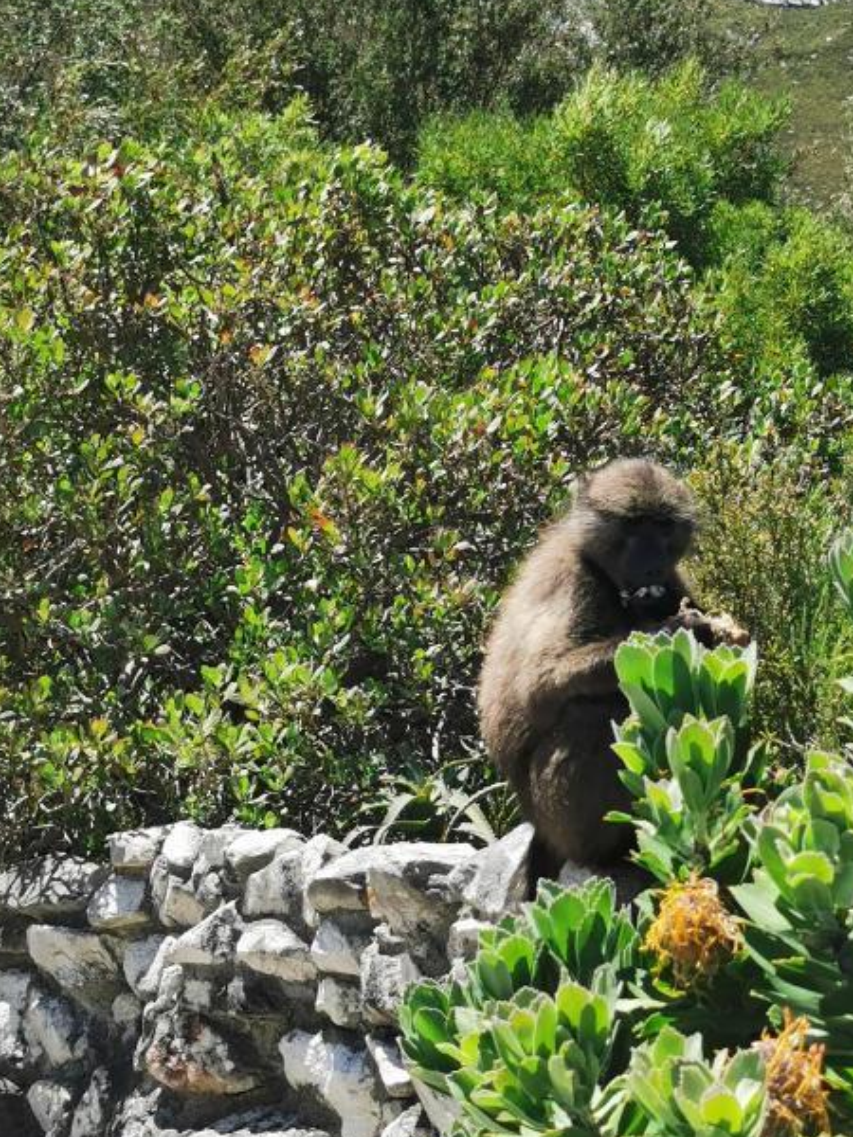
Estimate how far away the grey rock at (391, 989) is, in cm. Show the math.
Edge pixels: (376, 944), (376, 1026)
True size ≈ 25.3 cm
Size in the image = 1026 - 944 = 82 px
Focal length ≈ 1350 px
Depth = focal length × true size / size in the image = 1350 × 25.3 / 82 = 416.5 cm
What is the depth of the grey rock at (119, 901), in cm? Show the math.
Edge pixels: (87, 905), (150, 905)
True size ≈ 23.8 cm
Size in the image = 150 - 87 = 63 px
Depth = focal length × true size / size in the image = 1350 × 23.8 / 63 = 510.0 cm
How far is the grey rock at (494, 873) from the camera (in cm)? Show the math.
Edge pixels: (529, 825), (473, 919)
True size ≈ 31.8 cm
Size in the image = √((529 - 473)² + (919 - 825)²) = 109 px
Depth = focal length × true size / size in the image = 1350 × 31.8 / 109 = 393.9 cm
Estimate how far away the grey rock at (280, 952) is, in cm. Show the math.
Edge pixels: (234, 954), (311, 954)
True size ≈ 25.9 cm
Size in the image = 311 - 234 = 77 px
Depth = focal length × true size / size in the image = 1350 × 25.9 / 77 = 454.1 cm
